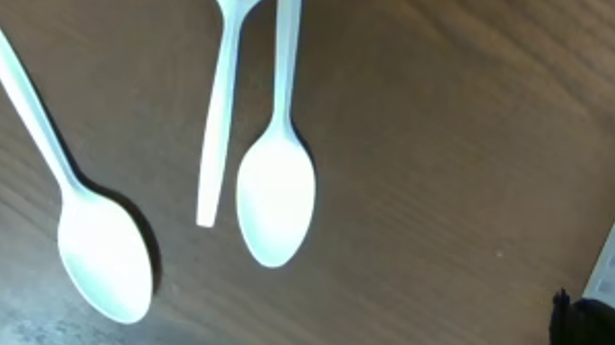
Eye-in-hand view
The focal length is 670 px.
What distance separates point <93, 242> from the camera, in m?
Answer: I'd estimate 0.309 metres.
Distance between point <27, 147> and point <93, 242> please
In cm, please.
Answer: Around 5.6 centimetres, point to point.
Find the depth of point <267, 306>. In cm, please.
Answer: Its depth is about 33.3 centimetres.
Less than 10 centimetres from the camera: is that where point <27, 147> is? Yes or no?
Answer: no
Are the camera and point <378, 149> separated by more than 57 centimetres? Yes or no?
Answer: no
